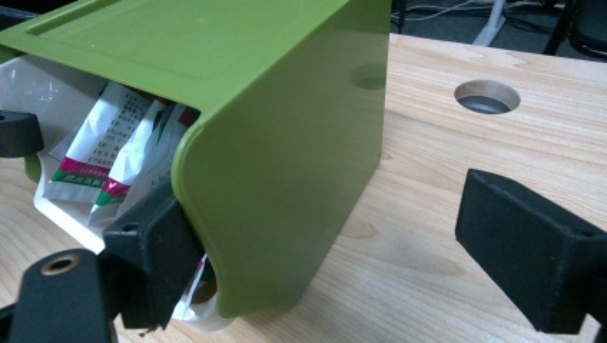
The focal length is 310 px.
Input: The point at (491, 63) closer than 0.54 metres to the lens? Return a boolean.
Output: true
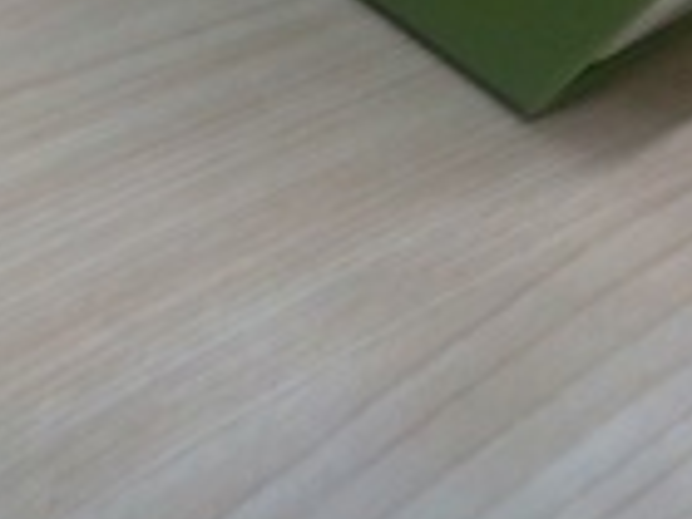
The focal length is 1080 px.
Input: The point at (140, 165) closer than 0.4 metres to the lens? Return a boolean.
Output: true
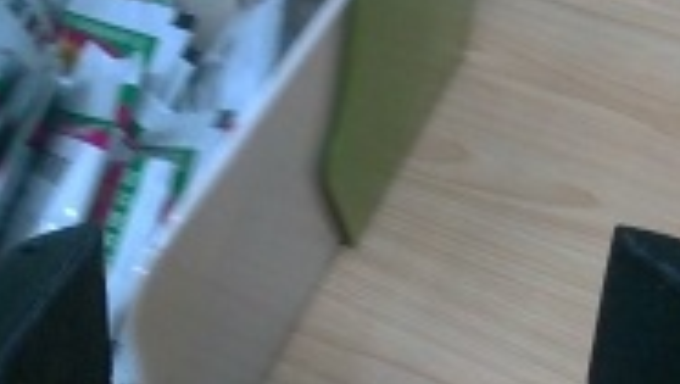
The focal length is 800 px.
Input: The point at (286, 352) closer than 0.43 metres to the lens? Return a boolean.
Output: true
